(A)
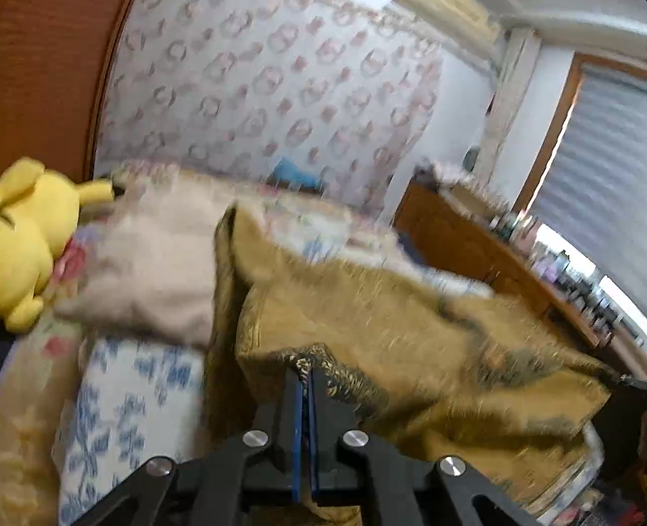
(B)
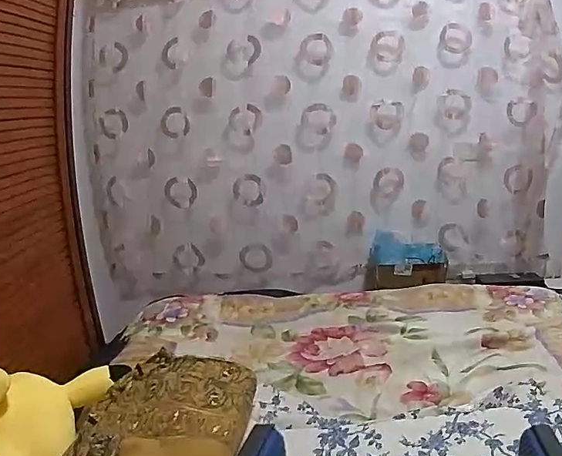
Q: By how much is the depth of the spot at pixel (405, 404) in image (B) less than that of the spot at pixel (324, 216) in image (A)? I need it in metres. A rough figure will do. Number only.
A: 0.5
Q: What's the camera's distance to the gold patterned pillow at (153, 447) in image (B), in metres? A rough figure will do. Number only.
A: 0.4
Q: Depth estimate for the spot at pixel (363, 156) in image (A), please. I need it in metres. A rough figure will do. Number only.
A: 2.2
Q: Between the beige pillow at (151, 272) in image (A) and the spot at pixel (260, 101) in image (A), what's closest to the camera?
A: beige pillow at (151, 272) in image (A)
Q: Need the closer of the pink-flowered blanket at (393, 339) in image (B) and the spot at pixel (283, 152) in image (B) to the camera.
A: pink-flowered blanket at (393, 339) in image (B)
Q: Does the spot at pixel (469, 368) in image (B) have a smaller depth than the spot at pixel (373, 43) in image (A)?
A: Yes.
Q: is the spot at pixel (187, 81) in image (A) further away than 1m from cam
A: Yes.
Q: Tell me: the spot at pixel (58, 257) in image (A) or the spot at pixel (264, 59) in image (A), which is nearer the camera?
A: spot at pixel (58, 257) in image (A)
